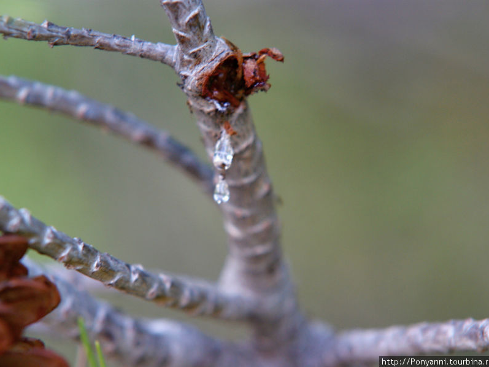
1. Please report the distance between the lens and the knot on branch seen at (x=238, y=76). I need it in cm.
13.2 centimetres
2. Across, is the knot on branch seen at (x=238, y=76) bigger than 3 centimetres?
no
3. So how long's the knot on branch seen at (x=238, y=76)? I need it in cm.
1.8 centimetres
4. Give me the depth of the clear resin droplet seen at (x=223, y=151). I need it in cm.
13.6 centimetres
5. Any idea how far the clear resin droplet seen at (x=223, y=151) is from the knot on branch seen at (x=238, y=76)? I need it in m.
0.016 metres
